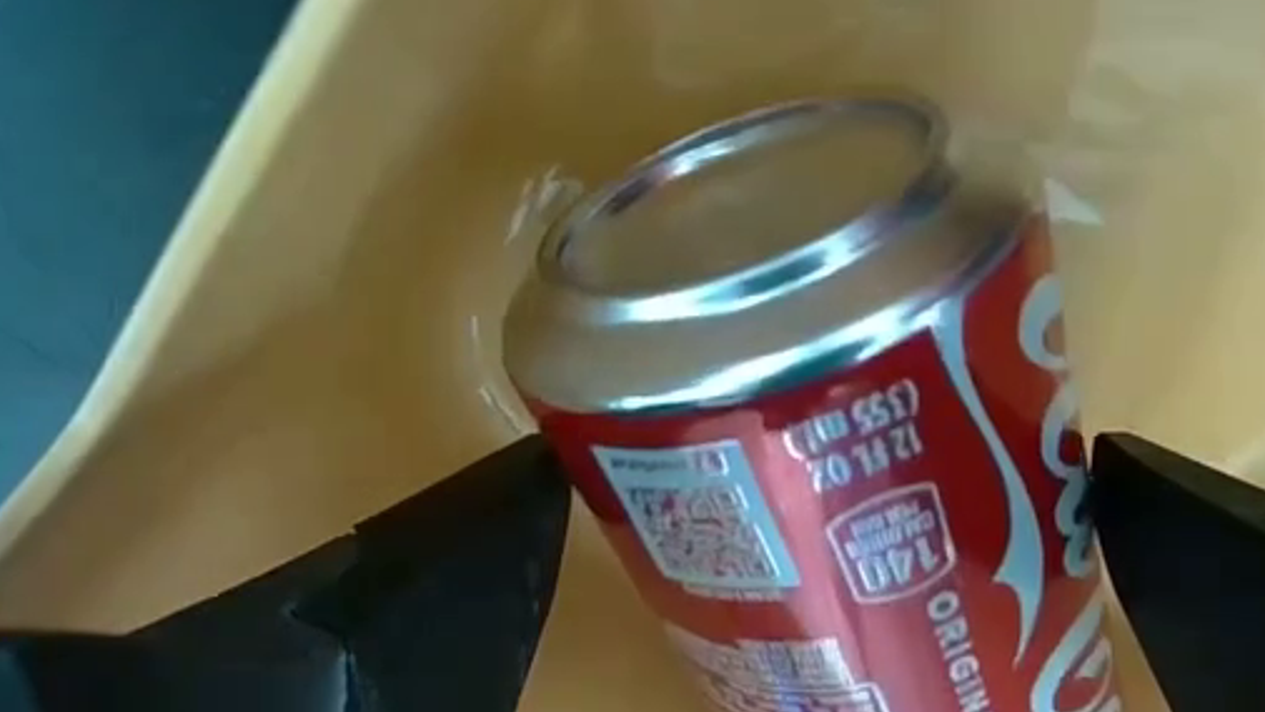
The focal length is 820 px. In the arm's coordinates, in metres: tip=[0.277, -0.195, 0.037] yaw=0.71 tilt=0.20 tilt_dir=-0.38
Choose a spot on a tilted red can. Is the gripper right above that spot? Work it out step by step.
Tilted red can: at (812, 377)
Spot straight below the gripper: (827, 467)
Error right in the picture ≈ -0.006 m
Error up in the picture ≈ 0.028 m
Picture right, in the arm's axes = (cos(yaw), sin(yaw)) = (cos(0.71), sin(0.71)) = (0.758, 0.652)
Picture up, in the arm's axes = (-sin(yaw), cos(yaw)) = (-0.652, 0.758)
Move = error right · picture right + error up · picture up = -0.006 · (0.758, 0.652) + 0.028 · (-0.652, 0.758) = (-0.023, 0.017) m
New position = tip + move = (0.277, -0.195) + (-0.023, 0.017) = (0.254, -0.178) m
Length of the move = √((-0.023)² + 0.017²) = 0.029 m
Lined up (within 0.02 m)? 0.029 ≥ 0.02, so no
